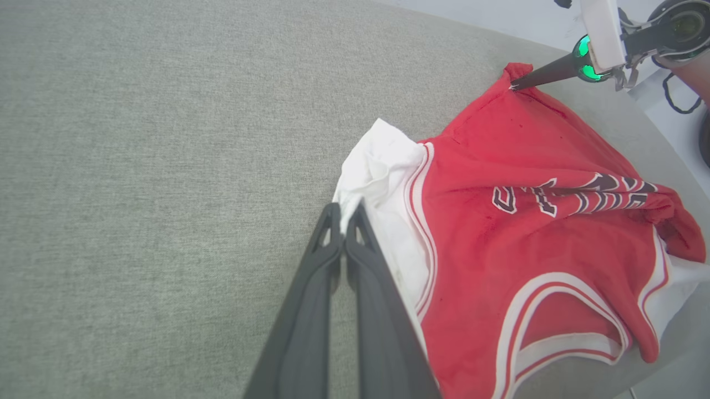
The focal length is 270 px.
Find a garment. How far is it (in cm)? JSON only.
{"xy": [558, 270], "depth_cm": 22.1}
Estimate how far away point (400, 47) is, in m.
0.315
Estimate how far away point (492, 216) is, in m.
0.228
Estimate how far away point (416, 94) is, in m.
0.275
